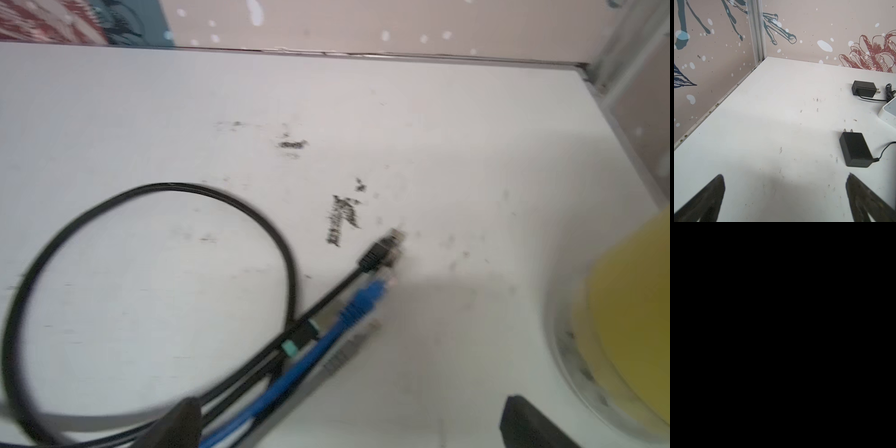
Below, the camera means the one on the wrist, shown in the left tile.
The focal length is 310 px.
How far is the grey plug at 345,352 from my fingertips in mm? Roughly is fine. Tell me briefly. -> About 101 mm straight-line.
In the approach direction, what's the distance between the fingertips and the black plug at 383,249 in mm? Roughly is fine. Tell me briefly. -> Approximately 138 mm.
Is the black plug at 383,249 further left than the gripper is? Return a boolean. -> False
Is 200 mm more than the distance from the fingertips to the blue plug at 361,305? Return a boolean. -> True
